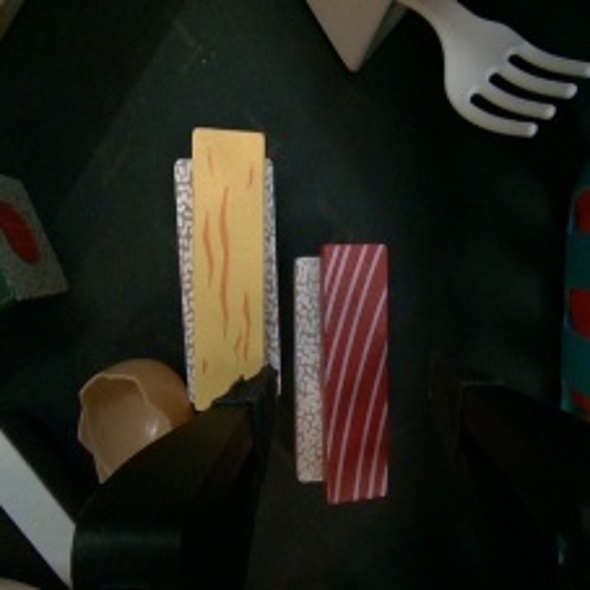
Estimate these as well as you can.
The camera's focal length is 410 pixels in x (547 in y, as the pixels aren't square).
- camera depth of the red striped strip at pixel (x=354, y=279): 0.15 metres.
